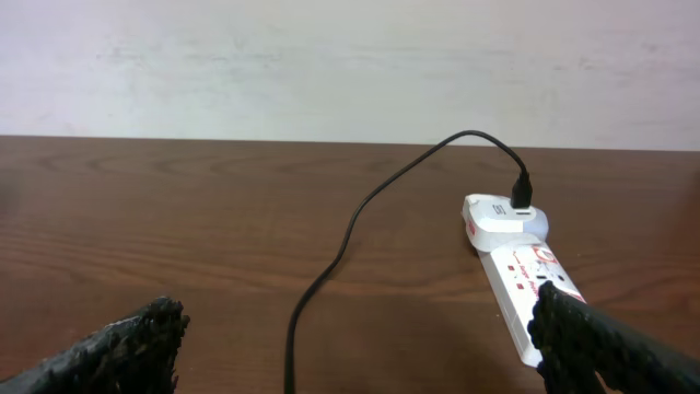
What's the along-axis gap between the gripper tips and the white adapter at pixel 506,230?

21.2cm

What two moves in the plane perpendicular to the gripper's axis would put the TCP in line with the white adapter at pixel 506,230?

right: 14.6cm; down: 9.3cm

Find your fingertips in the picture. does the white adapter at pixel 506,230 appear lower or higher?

higher

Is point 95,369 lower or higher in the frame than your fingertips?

lower

